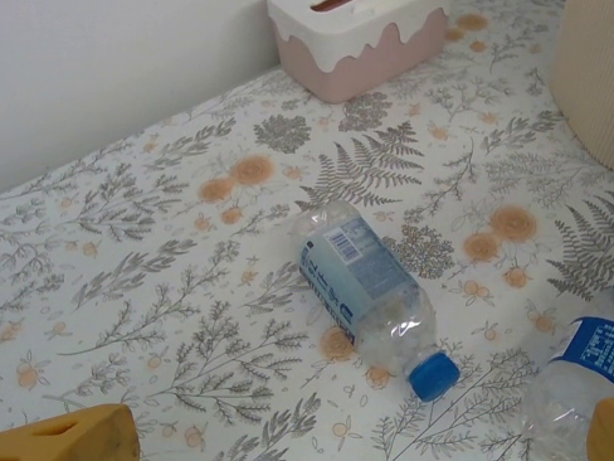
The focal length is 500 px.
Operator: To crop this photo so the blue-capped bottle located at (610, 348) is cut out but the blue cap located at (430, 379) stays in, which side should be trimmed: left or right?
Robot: right
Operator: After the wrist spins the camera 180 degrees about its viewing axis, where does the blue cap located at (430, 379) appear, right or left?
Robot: left
